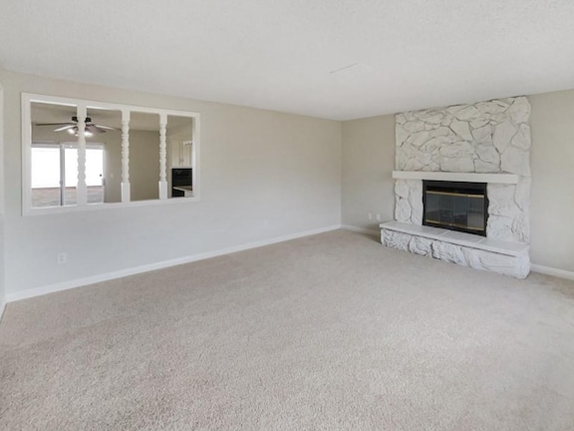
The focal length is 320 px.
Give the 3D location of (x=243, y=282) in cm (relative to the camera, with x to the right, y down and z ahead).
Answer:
(-51, 80, 379)

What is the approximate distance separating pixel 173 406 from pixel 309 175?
16.2ft

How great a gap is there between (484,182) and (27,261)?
575 cm

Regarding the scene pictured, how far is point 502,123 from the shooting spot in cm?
432

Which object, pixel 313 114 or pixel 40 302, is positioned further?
pixel 313 114

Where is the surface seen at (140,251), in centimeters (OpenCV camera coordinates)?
(-193, 48, 423)

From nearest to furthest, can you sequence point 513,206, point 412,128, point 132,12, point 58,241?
point 132,12 → point 58,241 → point 513,206 → point 412,128

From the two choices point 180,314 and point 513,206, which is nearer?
point 180,314

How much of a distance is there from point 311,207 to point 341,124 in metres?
1.91

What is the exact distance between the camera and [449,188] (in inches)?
198

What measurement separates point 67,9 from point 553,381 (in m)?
3.86

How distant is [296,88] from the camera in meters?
3.91

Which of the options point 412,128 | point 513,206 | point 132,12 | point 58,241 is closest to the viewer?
point 132,12

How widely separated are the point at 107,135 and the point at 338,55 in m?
7.14

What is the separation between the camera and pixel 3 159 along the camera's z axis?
3.23 m

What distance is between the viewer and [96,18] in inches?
84.1

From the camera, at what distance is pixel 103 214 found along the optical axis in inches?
154

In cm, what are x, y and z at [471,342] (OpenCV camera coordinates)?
(144, 99, 244)

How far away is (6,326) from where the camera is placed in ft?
9.07

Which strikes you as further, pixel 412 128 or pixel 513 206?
pixel 412 128

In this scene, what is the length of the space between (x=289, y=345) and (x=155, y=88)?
3.37 meters

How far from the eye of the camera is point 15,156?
331cm

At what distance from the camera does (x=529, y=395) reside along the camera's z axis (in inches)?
73.1
